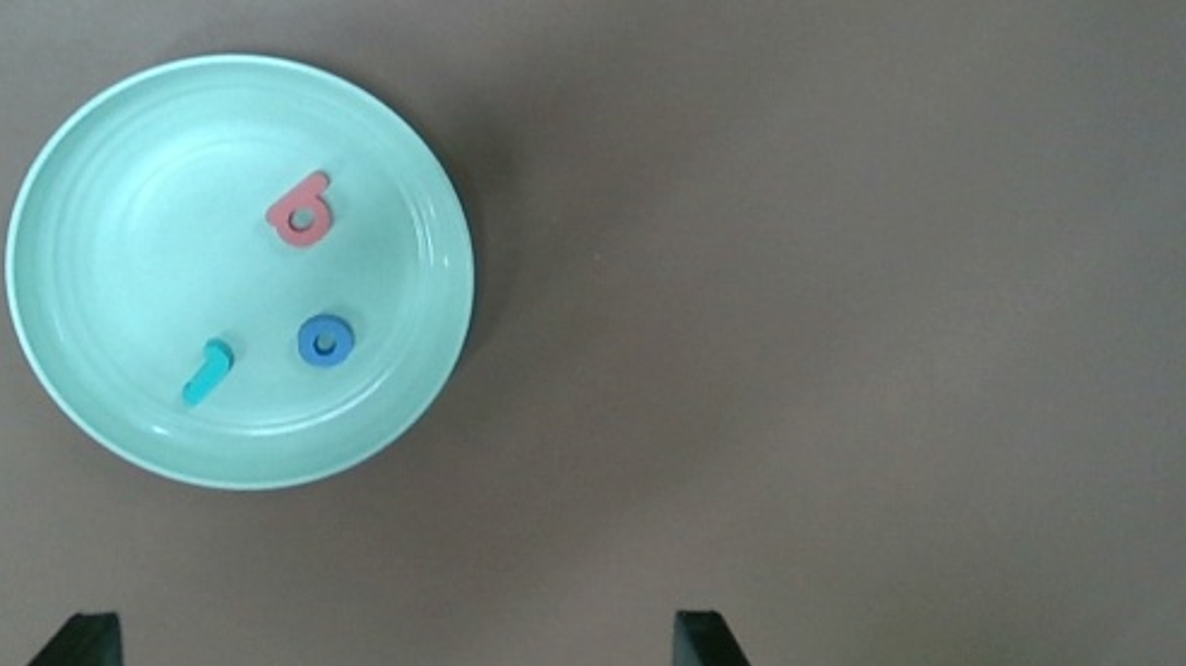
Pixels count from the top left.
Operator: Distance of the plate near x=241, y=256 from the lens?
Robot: It's 41.9 cm away.
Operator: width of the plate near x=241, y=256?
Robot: roughly 19.7 cm
